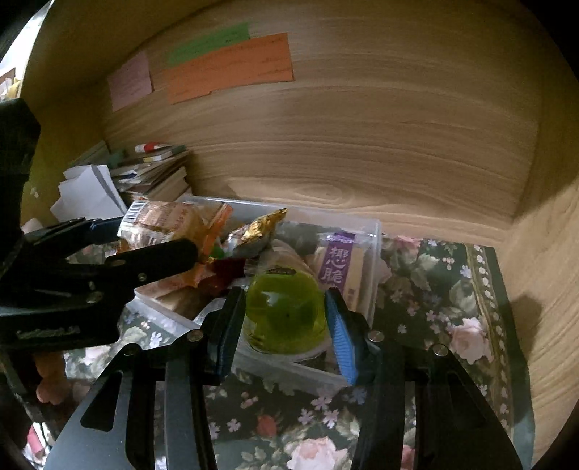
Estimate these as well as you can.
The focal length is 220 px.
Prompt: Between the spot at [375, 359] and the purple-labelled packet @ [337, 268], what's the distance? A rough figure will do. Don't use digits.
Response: twelve centimetres

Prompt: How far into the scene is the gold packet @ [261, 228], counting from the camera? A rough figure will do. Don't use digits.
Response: twenty centimetres

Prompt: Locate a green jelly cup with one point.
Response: [284, 311]

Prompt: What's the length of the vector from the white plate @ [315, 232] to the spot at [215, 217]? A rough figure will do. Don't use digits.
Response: not in this picture

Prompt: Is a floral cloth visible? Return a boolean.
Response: true

